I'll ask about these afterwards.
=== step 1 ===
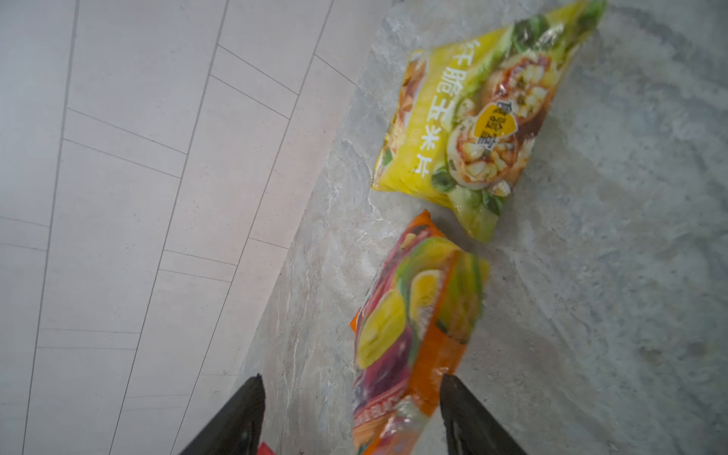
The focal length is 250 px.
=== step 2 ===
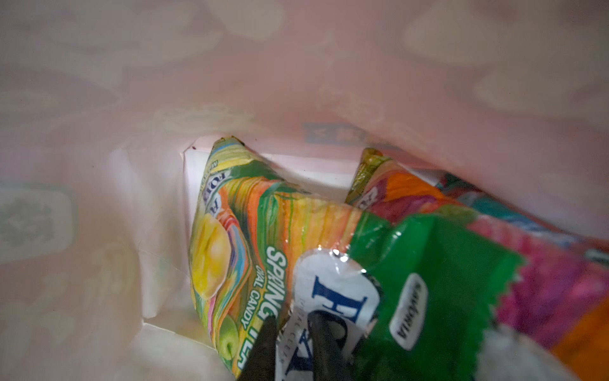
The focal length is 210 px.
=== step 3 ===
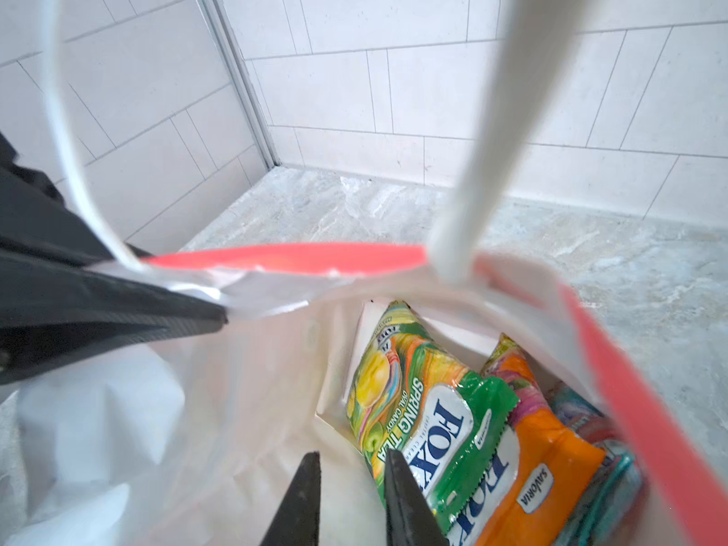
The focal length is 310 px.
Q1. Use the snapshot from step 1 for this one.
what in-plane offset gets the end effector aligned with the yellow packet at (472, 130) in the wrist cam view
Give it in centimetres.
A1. right: 8.3 / up: 7.5

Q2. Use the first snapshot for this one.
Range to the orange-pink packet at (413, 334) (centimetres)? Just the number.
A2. 13.1

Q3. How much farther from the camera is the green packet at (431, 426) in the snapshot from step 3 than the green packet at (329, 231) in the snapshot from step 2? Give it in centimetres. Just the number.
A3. 11.0

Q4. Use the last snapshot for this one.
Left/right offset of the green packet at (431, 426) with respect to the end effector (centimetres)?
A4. right: 5.2

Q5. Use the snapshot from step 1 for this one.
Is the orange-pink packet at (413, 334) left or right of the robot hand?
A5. right

